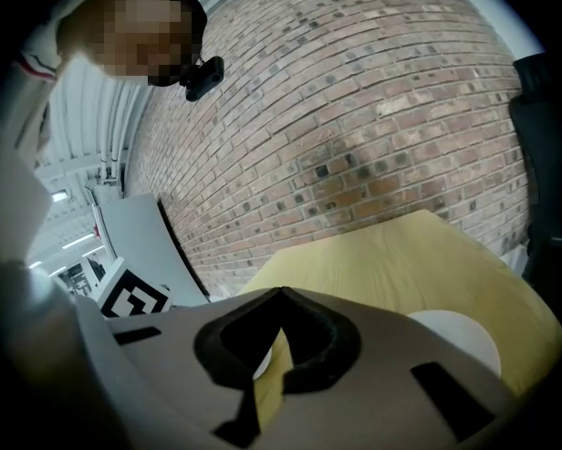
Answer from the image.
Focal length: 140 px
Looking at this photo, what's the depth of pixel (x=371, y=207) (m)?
0.426 m

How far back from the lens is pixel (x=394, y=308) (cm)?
15.2 cm

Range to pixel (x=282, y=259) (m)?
0.524 m

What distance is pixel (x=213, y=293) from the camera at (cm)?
117.4 cm

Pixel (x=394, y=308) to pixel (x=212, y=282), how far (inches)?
50.5 in

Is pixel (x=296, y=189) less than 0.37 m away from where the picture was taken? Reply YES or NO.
NO

